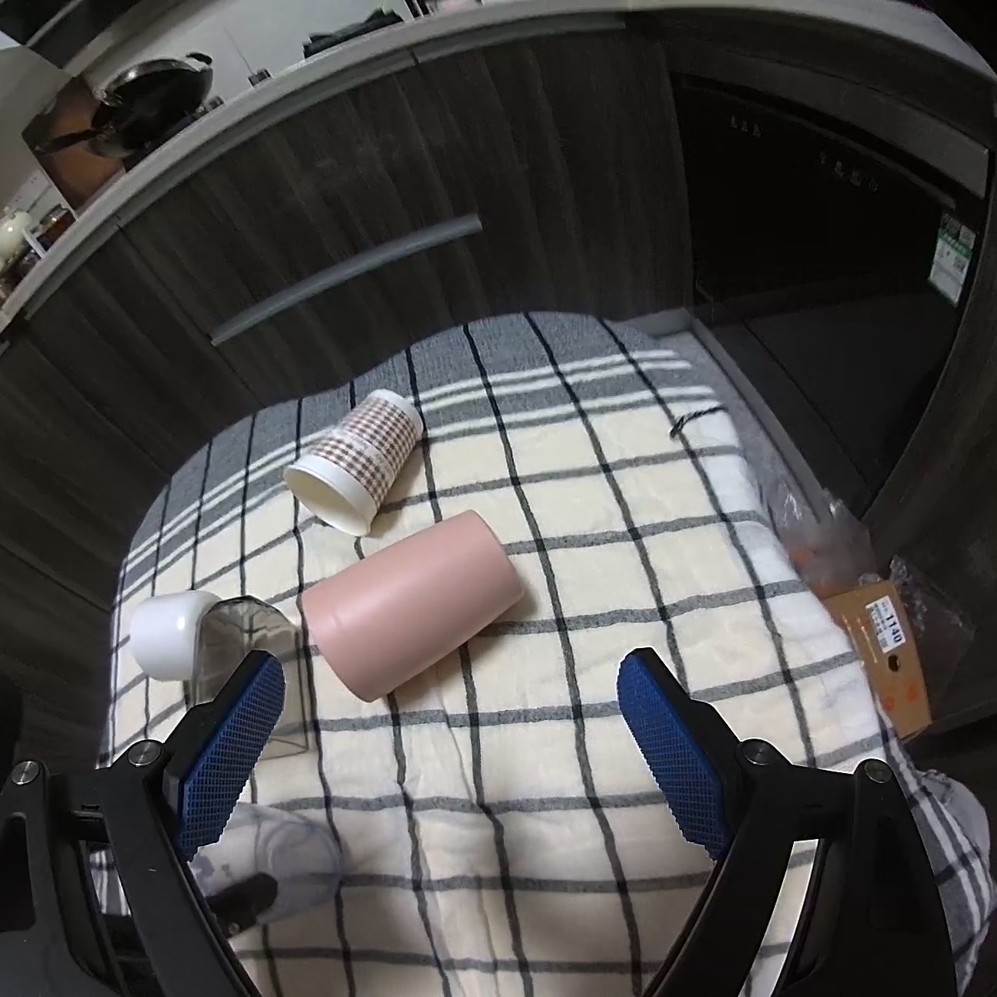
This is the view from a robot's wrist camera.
Question: Quick check: width of the pink cup, in m? Answer in a sentence.
Answer: Edge to edge, the pink cup spans 0.066 metres.

Question: What is the direct line distance between the cloth located at x=491, y=804 and the pink cup located at x=403, y=607, in m? Answer in a sentence.
Answer: The vector from the cloth located at x=491, y=804 to the pink cup located at x=403, y=607 has a length of 0.118 metres.

Question: From end to end, how long is the pink cup, in m? Answer in a sentence.
Answer: The real-world length of the pink cup comes to approximately 0.105 metres.

Question: What's the distance to the cloth from the camera position, in m? Answer in a sentence.
Answer: Relative to the camera, the cloth sits at a depth of 0.222 metres.

